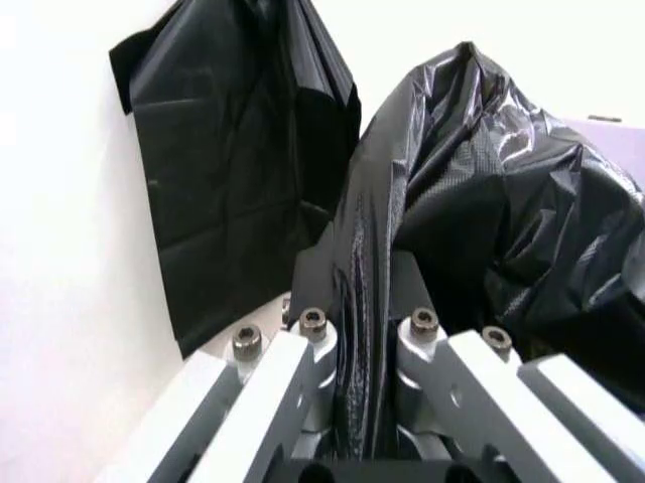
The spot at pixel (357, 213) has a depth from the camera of 108 millimetres.
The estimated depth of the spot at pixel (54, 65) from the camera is 324 millimetres.
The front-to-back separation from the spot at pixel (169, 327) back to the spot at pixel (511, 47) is 195 millimetres.
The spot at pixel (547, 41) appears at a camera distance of 699 millimetres.
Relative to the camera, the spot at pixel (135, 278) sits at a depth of 412 millimetres.
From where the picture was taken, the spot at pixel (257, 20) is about 382 millimetres away.
